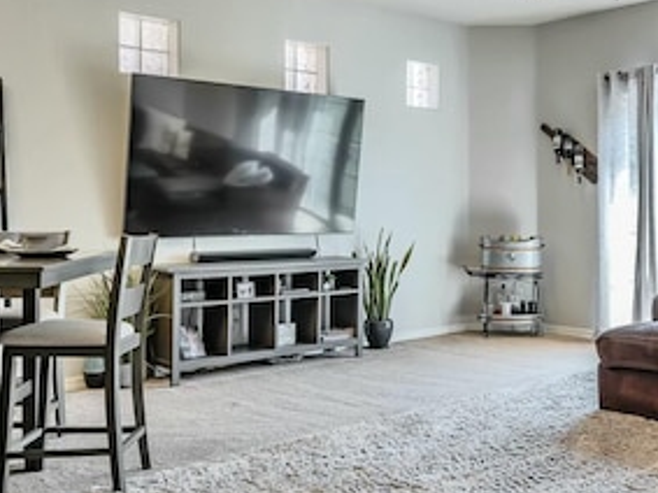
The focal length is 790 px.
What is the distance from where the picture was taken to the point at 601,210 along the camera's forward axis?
6273 millimetres

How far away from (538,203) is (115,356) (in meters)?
4.76

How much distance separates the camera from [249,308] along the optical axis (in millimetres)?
5706

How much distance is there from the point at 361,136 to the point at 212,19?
1.43 m

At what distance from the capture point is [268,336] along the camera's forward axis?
18.4ft

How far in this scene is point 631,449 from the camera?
3.35 m

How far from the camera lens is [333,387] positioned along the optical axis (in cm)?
493

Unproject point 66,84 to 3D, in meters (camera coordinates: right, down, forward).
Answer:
(-1.59, -1.00, 5.09)

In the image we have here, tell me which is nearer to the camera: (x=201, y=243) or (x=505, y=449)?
(x=505, y=449)

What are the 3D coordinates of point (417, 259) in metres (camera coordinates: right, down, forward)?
(0.78, 0.11, 6.81)

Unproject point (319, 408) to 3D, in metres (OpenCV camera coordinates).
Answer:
(-0.03, 0.88, 4.40)

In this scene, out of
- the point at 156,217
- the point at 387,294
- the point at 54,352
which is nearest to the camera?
the point at 54,352

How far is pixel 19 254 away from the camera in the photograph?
3257mm

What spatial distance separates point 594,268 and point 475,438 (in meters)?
3.36

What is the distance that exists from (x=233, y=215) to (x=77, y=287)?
113 centimetres

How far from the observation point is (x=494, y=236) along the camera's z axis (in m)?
7.02

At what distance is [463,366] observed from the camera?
5464 mm

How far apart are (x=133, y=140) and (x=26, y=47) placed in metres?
0.80

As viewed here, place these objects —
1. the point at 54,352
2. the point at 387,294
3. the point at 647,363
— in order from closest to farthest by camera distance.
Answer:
the point at 54,352, the point at 647,363, the point at 387,294

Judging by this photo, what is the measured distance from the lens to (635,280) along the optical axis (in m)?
6.01

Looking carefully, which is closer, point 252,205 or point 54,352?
point 54,352

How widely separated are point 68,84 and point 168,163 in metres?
0.76

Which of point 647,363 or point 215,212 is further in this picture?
point 215,212
